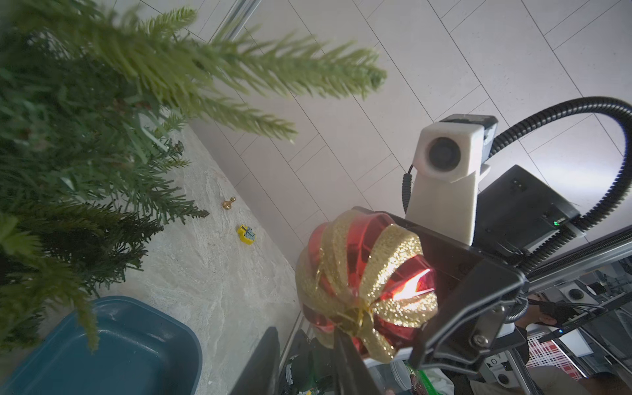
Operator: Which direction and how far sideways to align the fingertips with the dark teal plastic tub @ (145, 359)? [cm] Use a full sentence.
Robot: Laterally, the dark teal plastic tub @ (145, 359) lies away from the gripper tips by 22.5 cm left.
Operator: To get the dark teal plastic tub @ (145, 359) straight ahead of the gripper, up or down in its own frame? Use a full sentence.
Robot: In gripper coordinates, the vertical direction toward the dark teal plastic tub @ (145, 359) is down.
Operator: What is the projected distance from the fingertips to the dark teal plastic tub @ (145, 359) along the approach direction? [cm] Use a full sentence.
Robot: The gripper's remaining advance to be level with the dark teal plastic tub @ (145, 359) is 12.1 cm.
